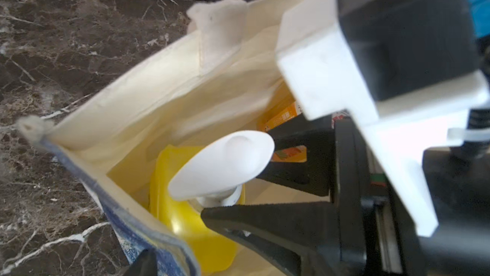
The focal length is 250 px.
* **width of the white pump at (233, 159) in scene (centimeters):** 2.7
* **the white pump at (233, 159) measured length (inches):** 1.9
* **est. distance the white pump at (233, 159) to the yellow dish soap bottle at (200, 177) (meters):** 0.019
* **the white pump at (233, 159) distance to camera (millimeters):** 126
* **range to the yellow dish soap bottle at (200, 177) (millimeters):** 129
